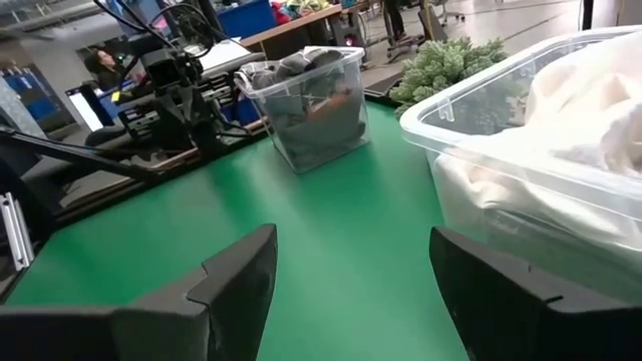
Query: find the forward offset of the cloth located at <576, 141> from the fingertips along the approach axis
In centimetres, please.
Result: Around 4.7 cm.
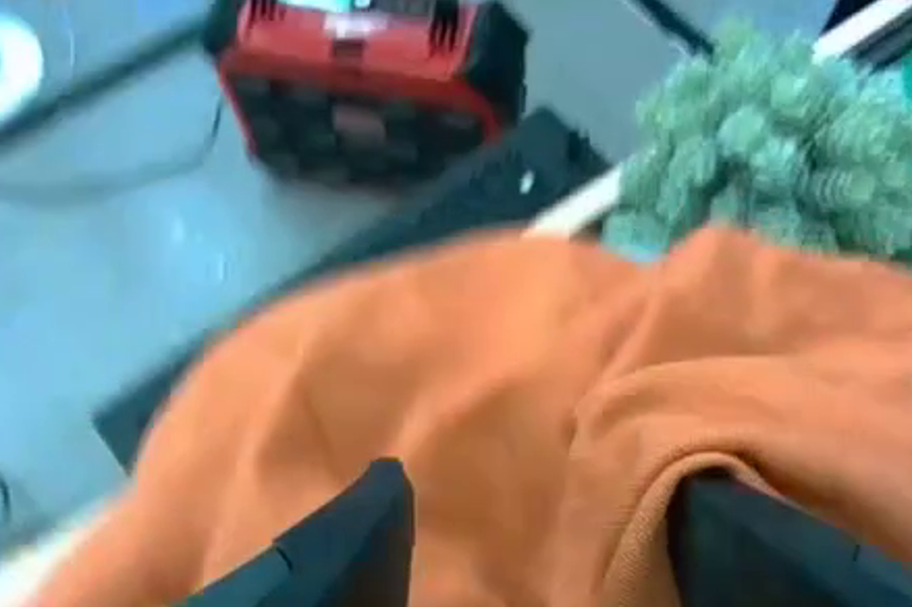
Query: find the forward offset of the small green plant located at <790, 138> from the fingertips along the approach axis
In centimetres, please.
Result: Around 17.2 cm.
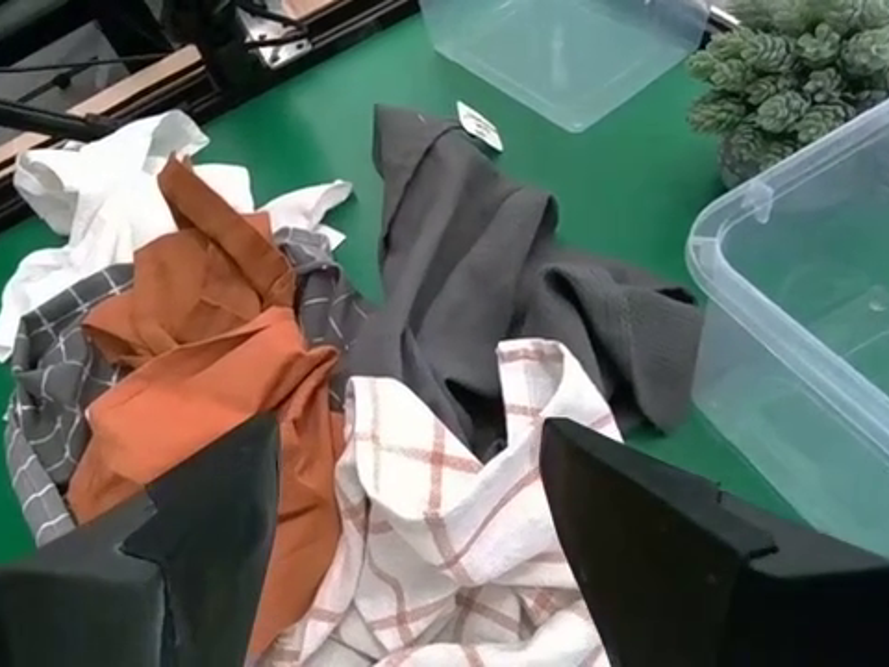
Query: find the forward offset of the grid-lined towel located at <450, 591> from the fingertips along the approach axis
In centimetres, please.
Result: Around 14.5 cm.
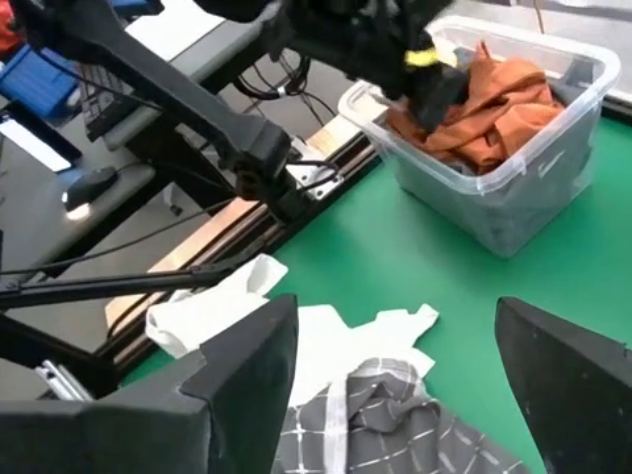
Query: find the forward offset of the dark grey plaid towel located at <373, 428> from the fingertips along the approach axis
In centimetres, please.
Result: Around 21.2 cm.
